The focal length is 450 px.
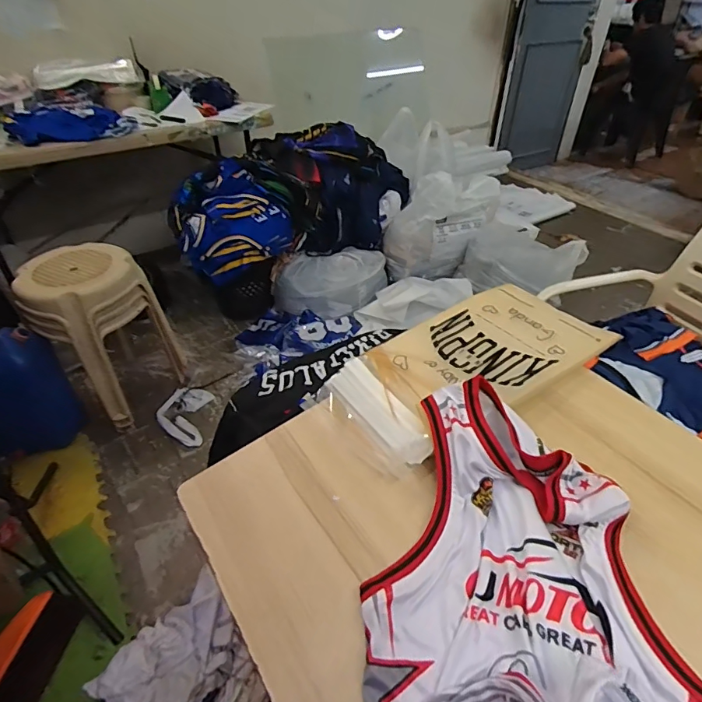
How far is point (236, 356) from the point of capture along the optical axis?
177.1cm

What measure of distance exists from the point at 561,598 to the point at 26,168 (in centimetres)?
181.3

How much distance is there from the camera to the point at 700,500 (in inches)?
21.31

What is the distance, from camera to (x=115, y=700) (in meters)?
0.919

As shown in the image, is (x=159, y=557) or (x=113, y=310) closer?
(x=159, y=557)

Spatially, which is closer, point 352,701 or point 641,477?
point 352,701

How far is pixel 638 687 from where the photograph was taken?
0.388m

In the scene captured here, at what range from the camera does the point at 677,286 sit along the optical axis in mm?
996

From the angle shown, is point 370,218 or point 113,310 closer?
point 113,310

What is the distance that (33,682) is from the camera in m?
0.957

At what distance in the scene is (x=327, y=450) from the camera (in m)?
0.632

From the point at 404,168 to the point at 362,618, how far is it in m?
2.055

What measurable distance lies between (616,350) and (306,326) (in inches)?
46.60

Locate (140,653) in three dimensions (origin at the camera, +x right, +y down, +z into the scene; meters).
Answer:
(-0.453, 0.650, 0.971)

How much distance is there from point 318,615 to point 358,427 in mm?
247

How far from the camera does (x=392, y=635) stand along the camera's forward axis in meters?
0.456

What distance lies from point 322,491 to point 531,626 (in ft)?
0.898

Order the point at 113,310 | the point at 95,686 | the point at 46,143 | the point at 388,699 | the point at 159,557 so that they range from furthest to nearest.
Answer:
the point at 46,143
the point at 113,310
the point at 159,557
the point at 95,686
the point at 388,699

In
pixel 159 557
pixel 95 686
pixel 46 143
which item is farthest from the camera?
pixel 46 143

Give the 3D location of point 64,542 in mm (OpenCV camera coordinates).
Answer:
(-768, 513, 1212)

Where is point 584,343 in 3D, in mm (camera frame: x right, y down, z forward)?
(367, -12, 709)

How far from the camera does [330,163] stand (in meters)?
1.820

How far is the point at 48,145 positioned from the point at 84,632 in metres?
1.521
